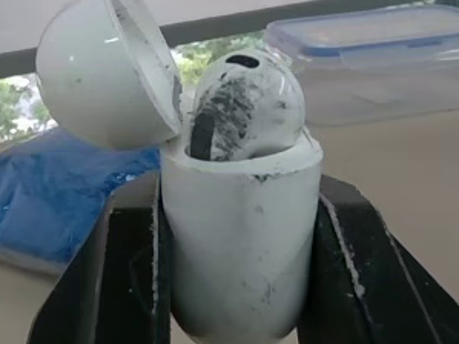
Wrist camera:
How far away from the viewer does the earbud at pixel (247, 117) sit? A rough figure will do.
7 cm.
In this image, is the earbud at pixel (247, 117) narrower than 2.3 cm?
Yes.
